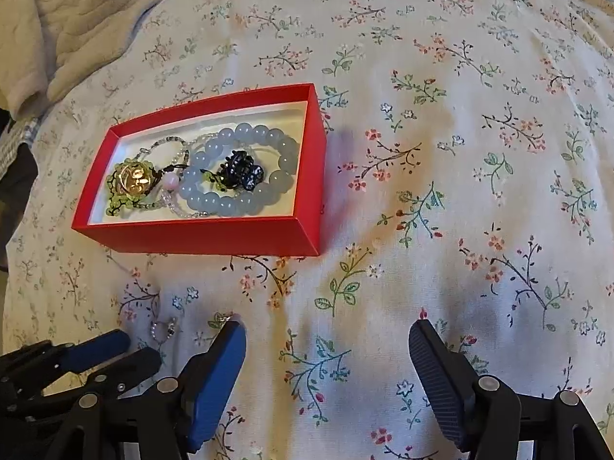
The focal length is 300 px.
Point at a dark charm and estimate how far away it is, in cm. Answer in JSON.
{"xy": [239, 171], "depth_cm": 16.2}
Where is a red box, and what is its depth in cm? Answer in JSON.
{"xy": [260, 234], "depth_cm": 15.2}
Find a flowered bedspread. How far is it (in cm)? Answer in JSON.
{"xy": [518, 169], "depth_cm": 17.2}
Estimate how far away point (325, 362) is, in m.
0.160
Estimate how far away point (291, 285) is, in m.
0.181
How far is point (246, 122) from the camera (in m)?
0.181
